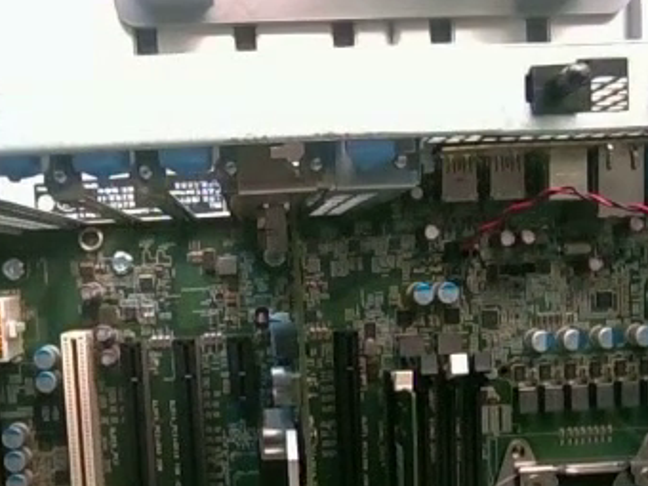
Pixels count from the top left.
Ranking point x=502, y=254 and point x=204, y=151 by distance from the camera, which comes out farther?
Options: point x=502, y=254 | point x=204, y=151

point x=502, y=254

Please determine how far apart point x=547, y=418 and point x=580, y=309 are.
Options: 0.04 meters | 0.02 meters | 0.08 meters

0.04 meters

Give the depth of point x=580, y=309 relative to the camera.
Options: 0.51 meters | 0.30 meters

0.30 meters

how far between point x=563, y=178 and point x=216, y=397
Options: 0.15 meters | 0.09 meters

0.15 meters

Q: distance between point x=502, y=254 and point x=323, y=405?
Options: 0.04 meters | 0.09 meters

0.09 meters

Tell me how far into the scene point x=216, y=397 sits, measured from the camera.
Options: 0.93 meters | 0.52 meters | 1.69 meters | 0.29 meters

0.29 meters

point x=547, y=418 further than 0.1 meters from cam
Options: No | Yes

Yes

